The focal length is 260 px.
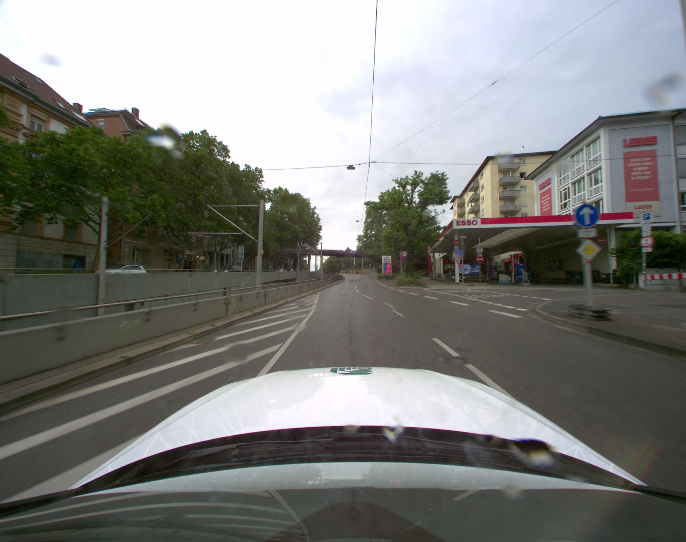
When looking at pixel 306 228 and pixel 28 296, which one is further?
pixel 306 228

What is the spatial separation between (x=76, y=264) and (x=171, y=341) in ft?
114

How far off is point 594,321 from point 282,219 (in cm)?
6809

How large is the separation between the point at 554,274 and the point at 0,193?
55343 mm

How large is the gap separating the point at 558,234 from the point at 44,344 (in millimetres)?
37740

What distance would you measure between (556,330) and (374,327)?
4.27 metres

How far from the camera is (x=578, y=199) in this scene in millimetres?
29582

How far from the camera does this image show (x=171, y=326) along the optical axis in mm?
6200

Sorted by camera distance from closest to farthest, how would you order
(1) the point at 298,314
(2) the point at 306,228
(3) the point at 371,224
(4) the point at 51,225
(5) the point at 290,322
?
(5) the point at 290,322 < (1) the point at 298,314 < (4) the point at 51,225 < (3) the point at 371,224 < (2) the point at 306,228

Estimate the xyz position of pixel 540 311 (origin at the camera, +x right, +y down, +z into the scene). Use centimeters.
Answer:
(592, 126, 787)

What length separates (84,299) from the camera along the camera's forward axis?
11.9m

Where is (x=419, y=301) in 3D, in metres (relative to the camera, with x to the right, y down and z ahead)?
(3.52, 1.56, 12.61)

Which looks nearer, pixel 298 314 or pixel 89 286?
pixel 298 314

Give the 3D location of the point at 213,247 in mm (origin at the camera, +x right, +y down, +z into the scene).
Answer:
(-26983, -4416, 51604)

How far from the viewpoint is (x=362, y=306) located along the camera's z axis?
450 inches

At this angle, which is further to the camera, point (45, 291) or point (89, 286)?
point (89, 286)

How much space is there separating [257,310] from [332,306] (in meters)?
3.41

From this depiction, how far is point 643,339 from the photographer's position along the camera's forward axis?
180 inches

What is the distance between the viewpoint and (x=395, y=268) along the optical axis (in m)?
53.4

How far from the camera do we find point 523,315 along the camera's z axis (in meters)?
7.95

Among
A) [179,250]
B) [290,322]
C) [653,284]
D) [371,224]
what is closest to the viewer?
[290,322]

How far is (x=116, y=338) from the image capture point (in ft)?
15.7

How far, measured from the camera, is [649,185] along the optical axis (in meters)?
24.7
